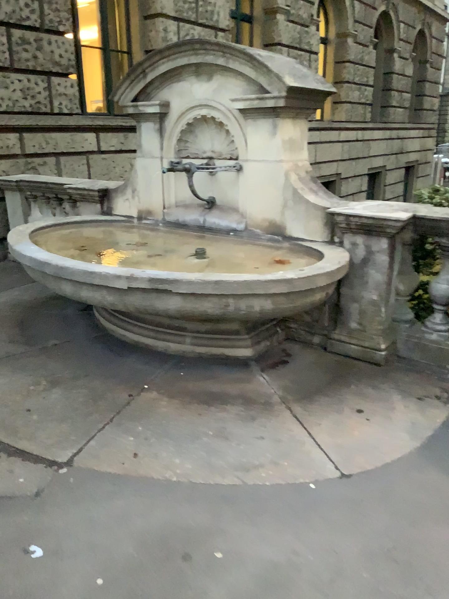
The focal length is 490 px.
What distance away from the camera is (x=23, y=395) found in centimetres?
309

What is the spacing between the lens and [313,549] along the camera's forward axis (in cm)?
193

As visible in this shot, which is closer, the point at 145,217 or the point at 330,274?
the point at 330,274

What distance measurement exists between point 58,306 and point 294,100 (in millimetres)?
2755

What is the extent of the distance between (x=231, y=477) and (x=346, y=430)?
2.43ft

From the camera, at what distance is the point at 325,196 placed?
3576mm

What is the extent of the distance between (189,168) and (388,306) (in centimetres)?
194

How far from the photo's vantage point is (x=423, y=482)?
7.60 feet

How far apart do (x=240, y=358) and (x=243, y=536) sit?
1617 millimetres

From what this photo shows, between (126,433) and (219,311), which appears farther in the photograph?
(219,311)

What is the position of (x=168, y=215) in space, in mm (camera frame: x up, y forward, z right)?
(700, 4457, -498)

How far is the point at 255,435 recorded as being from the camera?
8.81 ft

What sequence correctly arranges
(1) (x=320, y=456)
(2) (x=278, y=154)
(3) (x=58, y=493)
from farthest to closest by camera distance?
1. (2) (x=278, y=154)
2. (1) (x=320, y=456)
3. (3) (x=58, y=493)

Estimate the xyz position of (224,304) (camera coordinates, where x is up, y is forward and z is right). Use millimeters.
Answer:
(-65, 2840, 5)

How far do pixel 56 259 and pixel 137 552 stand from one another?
1945 millimetres

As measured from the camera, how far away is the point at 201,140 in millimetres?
4141

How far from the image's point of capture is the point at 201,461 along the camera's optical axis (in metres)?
2.48

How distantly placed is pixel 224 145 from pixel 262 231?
2.55 ft

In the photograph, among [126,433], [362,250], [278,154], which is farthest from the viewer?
[278,154]

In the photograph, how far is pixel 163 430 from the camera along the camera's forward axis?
272 centimetres

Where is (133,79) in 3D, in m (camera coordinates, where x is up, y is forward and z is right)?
(1.79, 4.14, -0.76)

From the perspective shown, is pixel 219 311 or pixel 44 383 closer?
pixel 219 311

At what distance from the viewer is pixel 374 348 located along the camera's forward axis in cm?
349
